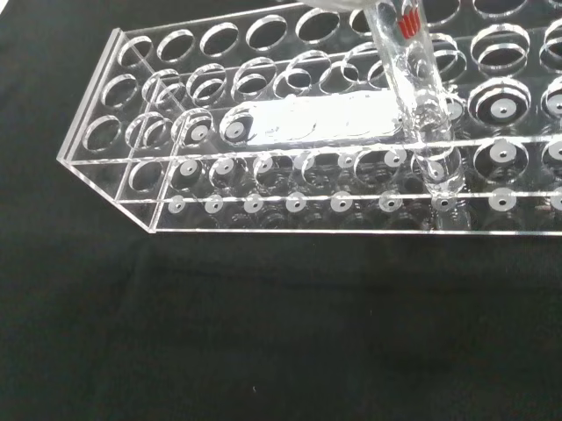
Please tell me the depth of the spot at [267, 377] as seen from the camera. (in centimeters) Looks like 23.5cm.
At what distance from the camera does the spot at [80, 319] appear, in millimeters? 287mm from the camera.
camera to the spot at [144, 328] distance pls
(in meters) Close to 0.270m.
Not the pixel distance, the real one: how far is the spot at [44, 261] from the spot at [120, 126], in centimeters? My estimate is 11.9cm.
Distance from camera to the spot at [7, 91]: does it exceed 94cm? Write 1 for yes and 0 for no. 0
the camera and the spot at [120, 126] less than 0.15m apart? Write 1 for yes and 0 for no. 0
